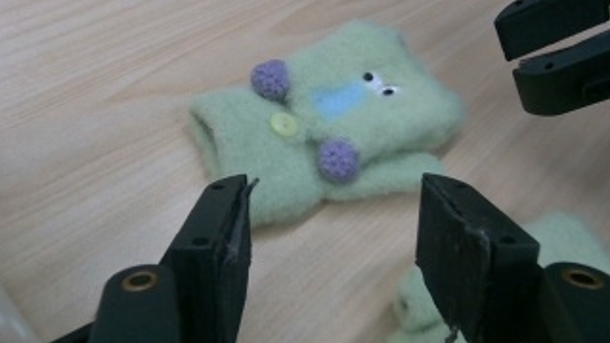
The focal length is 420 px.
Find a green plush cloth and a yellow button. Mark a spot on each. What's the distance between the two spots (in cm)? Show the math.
Green plush cloth: pixel (362, 100), depth ≈ 16.7 cm
Yellow button: pixel (282, 121), depth ≈ 15.6 cm
Gap in the image plane ≈ 3.3 cm
Depth gap = 16.7 - 15.6 = 1.1 cm
Total distance = √(gap in the image plane² + depth gap²) = √(3.3² + 1.1²) = 3.5 cm
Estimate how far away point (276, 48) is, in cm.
20.1
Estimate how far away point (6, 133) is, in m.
0.151
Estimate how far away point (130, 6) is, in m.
0.194
